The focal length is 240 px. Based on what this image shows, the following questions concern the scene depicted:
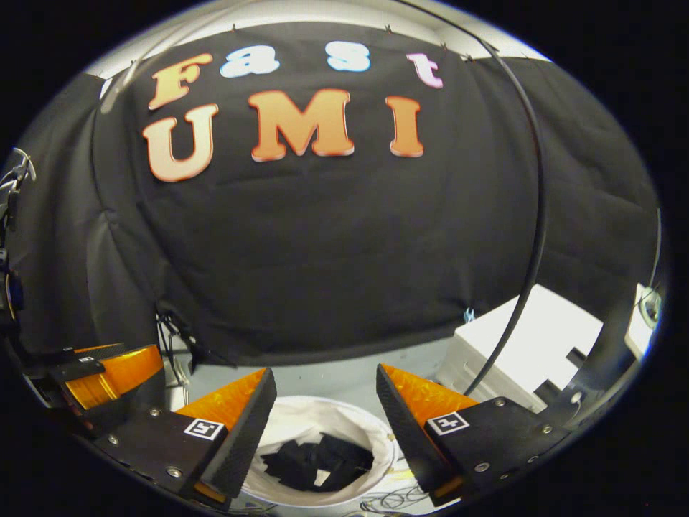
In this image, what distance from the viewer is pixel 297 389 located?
95.9cm

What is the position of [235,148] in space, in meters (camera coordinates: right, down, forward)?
(-0.377, -0.448, 0.665)

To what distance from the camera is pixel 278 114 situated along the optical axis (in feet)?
2.12

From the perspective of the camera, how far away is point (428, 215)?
3.234 feet

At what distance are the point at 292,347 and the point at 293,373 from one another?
16.9cm

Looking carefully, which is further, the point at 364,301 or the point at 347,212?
the point at 364,301

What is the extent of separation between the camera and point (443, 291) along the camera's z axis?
46.69 inches

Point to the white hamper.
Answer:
(319,414)

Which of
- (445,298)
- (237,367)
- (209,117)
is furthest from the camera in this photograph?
(445,298)

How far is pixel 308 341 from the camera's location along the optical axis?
109.1cm

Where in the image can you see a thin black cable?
[540,215]

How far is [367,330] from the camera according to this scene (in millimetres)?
1161

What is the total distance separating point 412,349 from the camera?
1.21 metres

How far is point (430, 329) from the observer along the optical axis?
1.28 m

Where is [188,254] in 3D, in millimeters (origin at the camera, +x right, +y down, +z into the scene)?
(-621, -22, 767)

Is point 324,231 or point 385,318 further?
point 385,318

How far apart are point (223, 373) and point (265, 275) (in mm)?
713

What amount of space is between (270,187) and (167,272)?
1.998ft

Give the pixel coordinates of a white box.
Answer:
(527, 337)

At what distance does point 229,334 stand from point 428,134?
4.581ft
